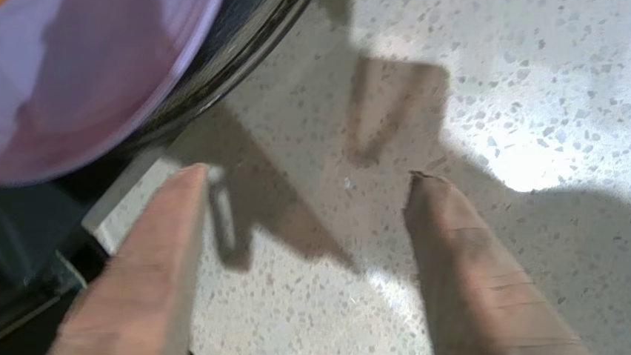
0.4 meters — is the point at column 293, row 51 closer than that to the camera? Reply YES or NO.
YES

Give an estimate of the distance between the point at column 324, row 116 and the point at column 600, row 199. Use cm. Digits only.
11.7

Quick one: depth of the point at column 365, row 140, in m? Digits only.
0.215

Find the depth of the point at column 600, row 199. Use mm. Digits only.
204

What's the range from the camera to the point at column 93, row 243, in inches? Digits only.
10.0

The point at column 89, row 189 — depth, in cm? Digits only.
19.5

